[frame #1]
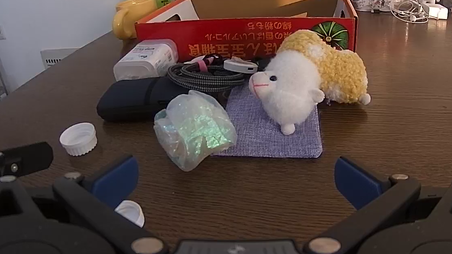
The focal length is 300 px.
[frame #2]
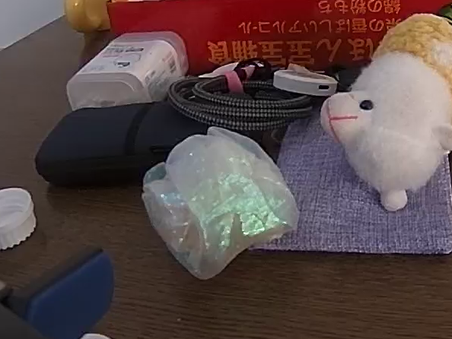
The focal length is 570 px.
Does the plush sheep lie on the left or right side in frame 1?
right
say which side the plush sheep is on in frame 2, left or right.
right
